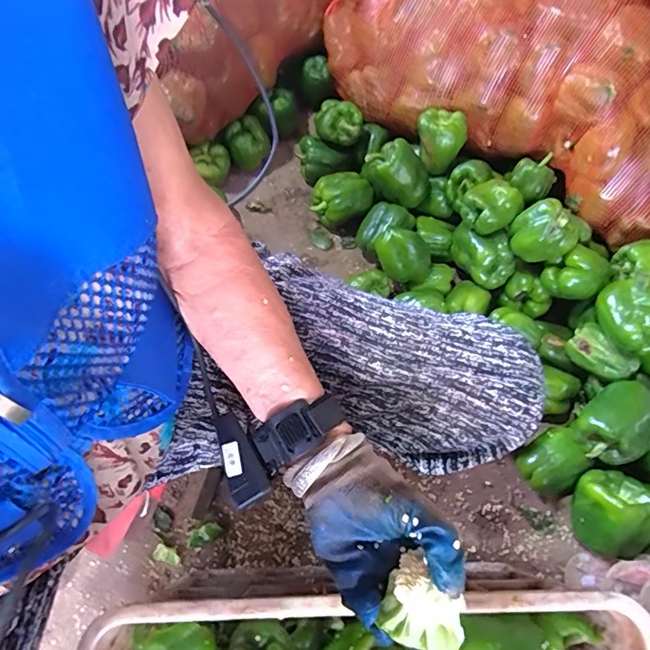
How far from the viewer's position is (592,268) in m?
0.702

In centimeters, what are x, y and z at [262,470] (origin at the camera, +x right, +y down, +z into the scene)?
(-4.7, 10.9, 35.2)

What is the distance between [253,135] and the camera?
89.9 centimetres

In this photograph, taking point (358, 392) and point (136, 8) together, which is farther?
point (358, 392)

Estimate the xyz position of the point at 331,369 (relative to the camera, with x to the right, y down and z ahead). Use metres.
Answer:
(0.006, 0.039, 0.409)

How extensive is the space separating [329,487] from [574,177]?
2.317ft

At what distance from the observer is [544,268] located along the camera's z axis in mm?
741

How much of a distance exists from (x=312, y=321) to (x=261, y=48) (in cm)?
65.1

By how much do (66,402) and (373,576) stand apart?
0.794 feet

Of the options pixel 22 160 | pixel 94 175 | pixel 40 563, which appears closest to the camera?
pixel 22 160

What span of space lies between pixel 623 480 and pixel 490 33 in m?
0.701

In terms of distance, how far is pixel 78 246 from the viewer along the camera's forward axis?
0.236 m

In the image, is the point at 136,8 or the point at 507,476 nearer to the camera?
the point at 136,8

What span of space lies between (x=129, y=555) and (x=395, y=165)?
0.724m

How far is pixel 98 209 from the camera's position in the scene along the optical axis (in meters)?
0.236

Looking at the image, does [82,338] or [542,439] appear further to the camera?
[542,439]

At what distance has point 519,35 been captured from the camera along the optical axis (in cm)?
73.3

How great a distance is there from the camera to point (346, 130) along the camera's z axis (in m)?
0.841

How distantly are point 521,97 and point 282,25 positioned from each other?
1.403 feet

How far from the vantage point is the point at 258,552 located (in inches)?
27.60

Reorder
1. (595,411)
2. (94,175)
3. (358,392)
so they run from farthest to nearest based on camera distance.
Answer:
(595,411)
(358,392)
(94,175)

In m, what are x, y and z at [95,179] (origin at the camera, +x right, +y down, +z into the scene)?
(-0.109, -0.069, 0.224)

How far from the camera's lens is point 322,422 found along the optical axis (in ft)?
1.122
